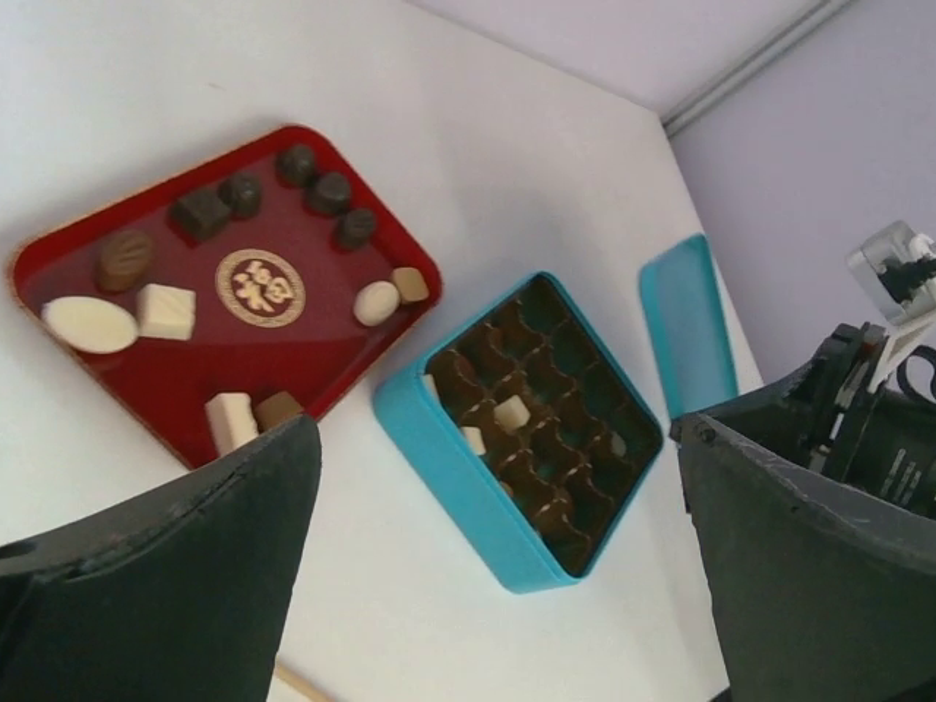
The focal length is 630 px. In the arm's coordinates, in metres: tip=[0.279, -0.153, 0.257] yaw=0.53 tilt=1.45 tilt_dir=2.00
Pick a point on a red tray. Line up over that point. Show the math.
Red tray: pixel (309, 357)
Going straight down, the gripper lands at: (195, 582)
Gap right in the image ≈ 0.037 m
Gap up in the image ≈ 0.143 m
Image right, in the arm's axes = (cos(yaw), sin(yaw)) = (cos(0.53), sin(0.53)) = (0.863, 0.506)
Image up, in the arm's axes = (-sin(yaw), cos(yaw)) = (-0.506, 0.863)
Move = gap right * image right + gap up * image up = 0.037 * (0.863, 0.506) + 0.143 * (-0.506, 0.863) = (-0.040, 0.142) m
Goal = tip + move = (0.279, -0.153) + (-0.040, 0.142) = (0.239, -0.011) m
Distance to move = sqrt((-0.040)^2 + 0.142^2) = 0.148 m
Lined up before moving (within 0.02 m)? 0.148 >= 0.02, so no
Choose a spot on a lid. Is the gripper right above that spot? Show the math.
Lid: pixel (680, 296)
Going straight down, the gripper lands at: (195, 582)
Gap right in the image ≈ 0.238 m
Gap up in the image ≈ 0.197 m
Image right, in the arm's axes = (cos(yaw), sin(yaw)) = (cos(0.53), sin(0.53)) = (0.863, 0.506)
Image up, in the arm's axes = (-sin(yaw), cos(yaw)) = (-0.506, 0.863)
Move = gap right * image right + gap up * image up = 0.238 * (0.863, 0.506) + 0.197 * (-0.506, 0.863) = (0.106, 0.290) m
Goal = tip + move = (0.279, -0.153) + (0.106, 0.290) = (0.385, 0.137) m
Distance to move = sqrt(0.106^2 + 0.290^2) = 0.309 m
Lined up (within 0.02 m)? 0.309 >= 0.02, so no
